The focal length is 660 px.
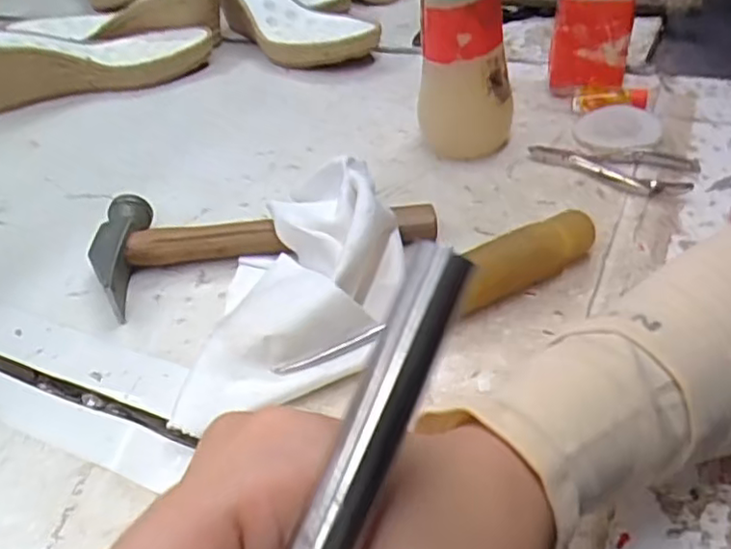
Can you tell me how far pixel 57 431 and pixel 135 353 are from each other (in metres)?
0.05

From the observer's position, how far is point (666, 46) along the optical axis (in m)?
0.61

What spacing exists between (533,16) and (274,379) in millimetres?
513

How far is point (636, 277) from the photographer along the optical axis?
1.159 feet

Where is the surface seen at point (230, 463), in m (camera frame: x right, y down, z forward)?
(-0.026, 0.037, 0.129)

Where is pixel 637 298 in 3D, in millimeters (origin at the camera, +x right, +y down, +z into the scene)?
(97, 8, 239)

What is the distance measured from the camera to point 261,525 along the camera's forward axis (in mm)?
126

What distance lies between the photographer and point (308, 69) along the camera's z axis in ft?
1.96

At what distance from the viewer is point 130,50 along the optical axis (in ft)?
2.10

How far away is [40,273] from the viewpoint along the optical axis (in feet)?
1.30

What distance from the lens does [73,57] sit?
1.916 feet

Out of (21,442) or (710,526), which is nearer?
(710,526)

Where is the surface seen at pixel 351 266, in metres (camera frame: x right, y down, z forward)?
(-0.007, -0.004, 0.313)

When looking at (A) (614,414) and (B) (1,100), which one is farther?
(B) (1,100)

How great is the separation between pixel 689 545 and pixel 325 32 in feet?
1.76

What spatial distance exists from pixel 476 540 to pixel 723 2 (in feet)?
2.78

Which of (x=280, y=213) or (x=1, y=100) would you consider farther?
(x=1, y=100)

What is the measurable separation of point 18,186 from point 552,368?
0.43 m

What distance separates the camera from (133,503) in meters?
0.27

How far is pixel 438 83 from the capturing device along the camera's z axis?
1.413 feet

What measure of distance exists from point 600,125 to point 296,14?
31.9 centimetres

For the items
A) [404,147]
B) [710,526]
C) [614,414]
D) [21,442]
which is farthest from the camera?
[404,147]

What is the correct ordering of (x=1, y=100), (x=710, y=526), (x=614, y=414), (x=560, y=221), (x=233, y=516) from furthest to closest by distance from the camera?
(x=1, y=100) > (x=560, y=221) > (x=710, y=526) > (x=614, y=414) > (x=233, y=516)
